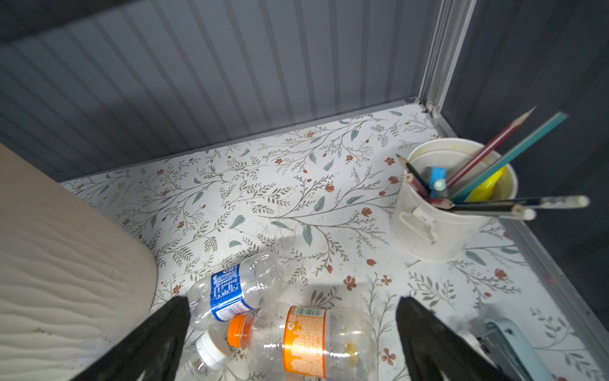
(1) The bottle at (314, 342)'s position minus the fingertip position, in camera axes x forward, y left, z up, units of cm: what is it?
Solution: (11.2, -2.1, -9.1)
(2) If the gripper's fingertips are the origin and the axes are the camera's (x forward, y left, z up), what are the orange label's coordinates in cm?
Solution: (12.3, -1.3, -8.0)
